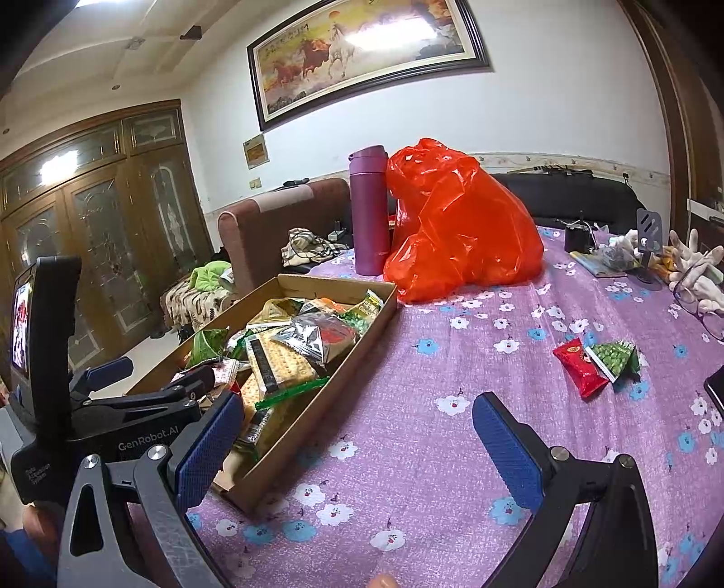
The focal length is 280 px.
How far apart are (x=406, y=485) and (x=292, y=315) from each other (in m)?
0.225

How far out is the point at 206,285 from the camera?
5.871 feet

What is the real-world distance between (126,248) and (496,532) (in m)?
3.278

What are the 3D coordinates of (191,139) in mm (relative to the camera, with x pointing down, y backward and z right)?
(-2078, -2428, -2000)

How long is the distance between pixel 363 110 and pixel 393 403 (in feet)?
6.483

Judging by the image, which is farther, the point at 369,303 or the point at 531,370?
the point at 369,303

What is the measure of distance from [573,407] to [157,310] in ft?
11.082

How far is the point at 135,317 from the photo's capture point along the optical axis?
2.290 m

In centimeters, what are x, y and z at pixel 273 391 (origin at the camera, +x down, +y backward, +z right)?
(6.2, -20.3, -6.5)

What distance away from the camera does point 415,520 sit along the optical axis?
13.1cm

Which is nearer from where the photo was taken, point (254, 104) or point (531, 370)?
point (531, 370)

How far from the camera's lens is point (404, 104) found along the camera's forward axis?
1404 mm

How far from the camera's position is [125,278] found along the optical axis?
2136mm

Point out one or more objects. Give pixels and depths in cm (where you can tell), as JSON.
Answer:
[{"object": "red packet", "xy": [578, 367], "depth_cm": 18.4}, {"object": "shallow cardboard tray", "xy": [357, 353], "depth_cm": 25.6}, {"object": "green pea packet", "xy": [615, 355]}, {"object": "bulging red plastic bag", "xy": [457, 222], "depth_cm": 33.2}, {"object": "purple flask", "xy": [369, 208], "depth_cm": 43.9}]

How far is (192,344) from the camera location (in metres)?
0.305

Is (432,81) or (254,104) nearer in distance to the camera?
(432,81)

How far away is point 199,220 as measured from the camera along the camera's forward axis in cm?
284.8

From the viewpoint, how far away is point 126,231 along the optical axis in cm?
205.8
